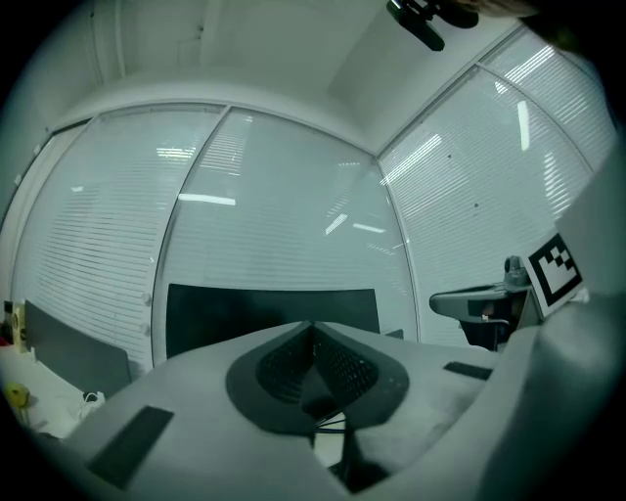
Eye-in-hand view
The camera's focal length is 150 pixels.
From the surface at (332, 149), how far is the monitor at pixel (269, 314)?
The monitor at pixel (269, 314) lies at a distance from the surface at (332, 149) of about 107.9 cm.
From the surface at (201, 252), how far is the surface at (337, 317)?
The surface at (337, 317) lies at a distance from the surface at (201, 252) of about 48.5 cm.
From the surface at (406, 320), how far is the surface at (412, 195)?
The surface at (412, 195) lies at a distance from the surface at (406, 320) of about 80.0 cm.
